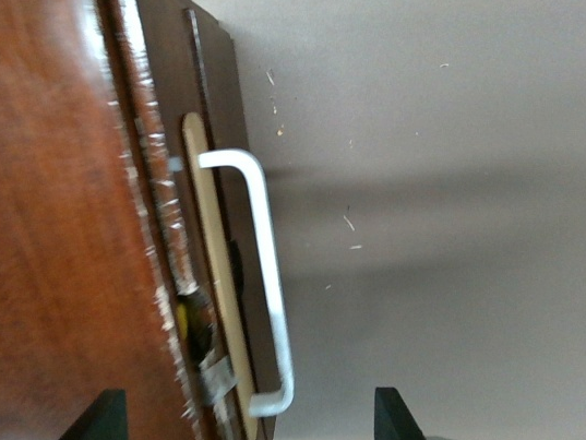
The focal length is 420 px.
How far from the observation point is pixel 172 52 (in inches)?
8.08

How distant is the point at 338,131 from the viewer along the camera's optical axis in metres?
0.36

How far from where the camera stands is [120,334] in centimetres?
19.1

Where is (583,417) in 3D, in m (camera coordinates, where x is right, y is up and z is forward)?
(0.294, -0.200, 0.427)

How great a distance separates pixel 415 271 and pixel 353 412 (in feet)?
0.56

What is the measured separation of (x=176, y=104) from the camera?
20.2 cm

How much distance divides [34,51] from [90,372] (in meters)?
0.14

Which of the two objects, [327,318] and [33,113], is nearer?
[33,113]

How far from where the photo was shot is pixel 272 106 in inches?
14.17

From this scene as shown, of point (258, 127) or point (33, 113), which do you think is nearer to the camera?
point (33, 113)

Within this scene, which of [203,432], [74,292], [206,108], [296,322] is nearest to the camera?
[74,292]

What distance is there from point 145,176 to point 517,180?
0.32 m

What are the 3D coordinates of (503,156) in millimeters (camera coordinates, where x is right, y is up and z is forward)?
(176, 53, 361)

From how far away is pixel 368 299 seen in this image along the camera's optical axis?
0.41m

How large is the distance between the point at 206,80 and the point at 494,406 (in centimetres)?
41.6

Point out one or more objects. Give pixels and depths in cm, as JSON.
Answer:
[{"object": "white handle", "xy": [273, 290], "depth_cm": 23.8}]

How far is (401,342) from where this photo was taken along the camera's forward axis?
0.42m

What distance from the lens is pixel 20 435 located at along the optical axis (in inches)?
8.40
